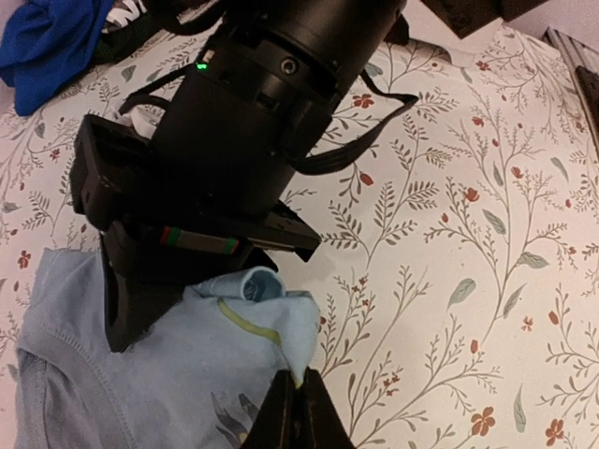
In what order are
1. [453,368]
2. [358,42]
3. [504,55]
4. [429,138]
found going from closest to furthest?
1. [358,42]
2. [453,368]
3. [429,138]
4. [504,55]

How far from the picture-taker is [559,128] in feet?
0.784

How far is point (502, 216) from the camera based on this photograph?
19.9 centimetres

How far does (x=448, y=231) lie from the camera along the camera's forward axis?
0.196m

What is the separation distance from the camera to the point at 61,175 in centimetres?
23.1

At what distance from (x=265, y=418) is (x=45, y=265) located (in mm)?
222

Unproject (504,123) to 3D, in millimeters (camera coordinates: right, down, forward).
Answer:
(190, -89, 240)

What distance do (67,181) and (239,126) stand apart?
0.225 m

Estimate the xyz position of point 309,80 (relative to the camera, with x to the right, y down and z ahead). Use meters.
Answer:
(0.004, -0.044, 0.095)

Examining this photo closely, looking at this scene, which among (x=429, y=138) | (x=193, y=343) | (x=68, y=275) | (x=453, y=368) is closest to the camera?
(x=193, y=343)

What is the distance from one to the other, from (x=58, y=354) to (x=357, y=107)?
28.6cm

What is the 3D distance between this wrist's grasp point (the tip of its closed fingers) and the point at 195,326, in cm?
5.0

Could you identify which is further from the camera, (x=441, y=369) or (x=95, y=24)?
(x=95, y=24)

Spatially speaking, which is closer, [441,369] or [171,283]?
[171,283]

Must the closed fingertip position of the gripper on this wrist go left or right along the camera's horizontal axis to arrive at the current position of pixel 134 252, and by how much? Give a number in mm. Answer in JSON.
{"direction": "left", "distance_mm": 45}

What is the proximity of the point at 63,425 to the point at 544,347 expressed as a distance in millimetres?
319

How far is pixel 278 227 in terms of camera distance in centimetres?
12.2

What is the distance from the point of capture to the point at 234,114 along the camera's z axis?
0.302 feet

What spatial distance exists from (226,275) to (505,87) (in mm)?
326

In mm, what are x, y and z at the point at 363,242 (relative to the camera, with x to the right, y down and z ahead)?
(42, 14, 195)

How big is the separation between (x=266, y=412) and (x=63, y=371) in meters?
0.172

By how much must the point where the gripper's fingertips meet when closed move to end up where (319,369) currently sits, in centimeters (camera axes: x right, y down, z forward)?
(1.2, 3.0, 6.9)

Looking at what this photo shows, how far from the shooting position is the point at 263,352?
10.6 centimetres

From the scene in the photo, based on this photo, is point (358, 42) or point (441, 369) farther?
point (441, 369)

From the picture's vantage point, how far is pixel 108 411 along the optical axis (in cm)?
14.3

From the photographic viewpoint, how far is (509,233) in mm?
193

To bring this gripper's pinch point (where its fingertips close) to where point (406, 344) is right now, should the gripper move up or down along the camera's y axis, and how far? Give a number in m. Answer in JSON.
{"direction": "down", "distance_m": 0.019}
